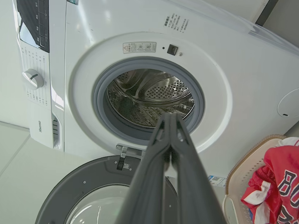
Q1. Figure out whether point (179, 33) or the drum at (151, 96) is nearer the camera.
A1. point (179, 33)

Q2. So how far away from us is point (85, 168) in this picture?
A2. 61.2 cm

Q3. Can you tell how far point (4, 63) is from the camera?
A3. 114.7 cm

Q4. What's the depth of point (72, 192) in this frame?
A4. 58.7 cm

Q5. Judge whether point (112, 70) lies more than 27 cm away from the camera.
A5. yes

